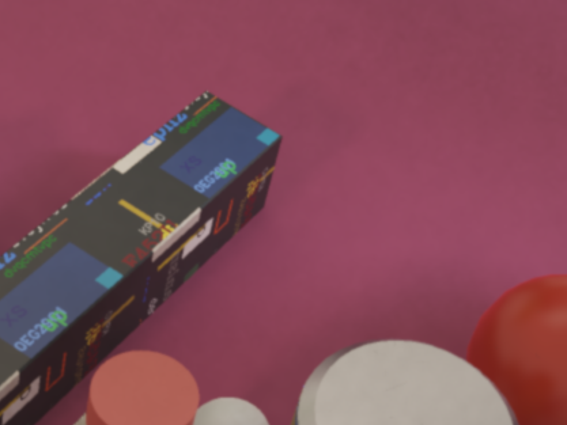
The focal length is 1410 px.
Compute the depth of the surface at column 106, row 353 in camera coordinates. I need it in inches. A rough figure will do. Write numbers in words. Twenty-one inches
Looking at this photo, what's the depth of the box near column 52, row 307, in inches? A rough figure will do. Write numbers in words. Twenty inches
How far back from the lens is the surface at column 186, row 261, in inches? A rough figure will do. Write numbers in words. Twenty-two inches
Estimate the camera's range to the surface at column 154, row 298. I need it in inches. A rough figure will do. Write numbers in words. Twenty-two inches
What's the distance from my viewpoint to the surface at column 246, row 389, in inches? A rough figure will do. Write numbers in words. Twenty-one inches
